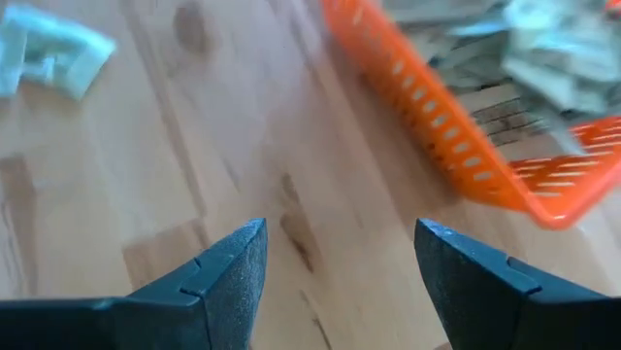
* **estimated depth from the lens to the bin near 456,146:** 129mm
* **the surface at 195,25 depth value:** 176mm
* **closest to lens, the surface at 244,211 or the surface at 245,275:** The surface at 245,275
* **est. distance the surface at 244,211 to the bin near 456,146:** 102mm
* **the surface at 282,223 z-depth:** 157mm
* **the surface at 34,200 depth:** 154mm
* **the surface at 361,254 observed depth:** 156mm
